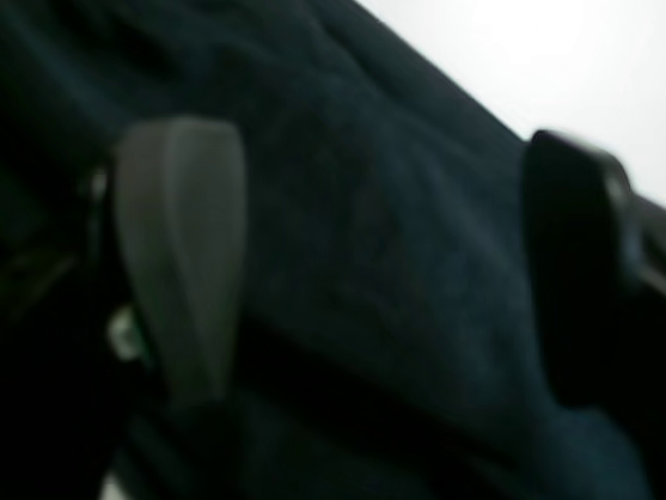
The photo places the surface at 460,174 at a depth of 173 mm.
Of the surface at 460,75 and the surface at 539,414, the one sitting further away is the surface at 460,75.
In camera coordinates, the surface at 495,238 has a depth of 169 mm.
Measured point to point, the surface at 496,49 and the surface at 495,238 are 58 mm apart.
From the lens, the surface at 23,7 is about 205 mm away.
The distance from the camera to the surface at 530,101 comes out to 180 mm.
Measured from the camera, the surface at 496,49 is 185 mm away.
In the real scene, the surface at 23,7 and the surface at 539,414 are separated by 190 mm, point to point.
